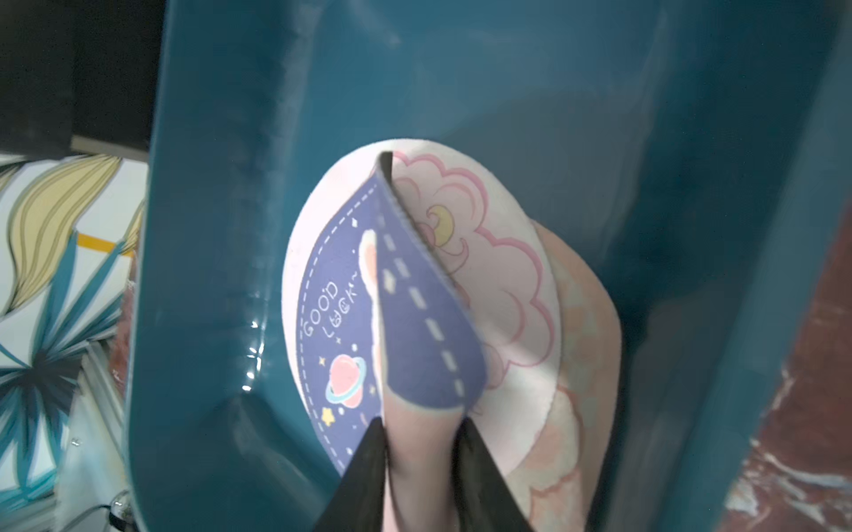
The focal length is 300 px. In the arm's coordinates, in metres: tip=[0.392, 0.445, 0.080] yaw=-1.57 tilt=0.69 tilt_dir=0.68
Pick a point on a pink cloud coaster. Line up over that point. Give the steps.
Pink cloud coaster: at (507, 286)
Spot straight below the gripper: (419, 432)
Gap right in the picture: about 0.019 m
Gap up in the picture: about 0.043 m
Picture right, in the arm's axes = (cos(yaw), sin(yaw)) = (cos(-1.57), sin(-1.57)) = (0.001, -1.000)
Picture up, in the arm's axes = (-sin(yaw), cos(yaw)) = (1.000, 0.001)
Move = gap right * picture right + gap up * picture up = 0.019 * (0.001, -1.000) + 0.043 * (1.000, 0.001) = (0.043, -0.019) m
New position = tip + move = (0.392, 0.445) + (0.043, -0.019) = (0.435, 0.426) m
Length of the move = sqrt(0.043^2 + (-0.019)^2) = 0.047 m
Lined up before moving (within 0.02 m)? 0.047 >= 0.02, so no
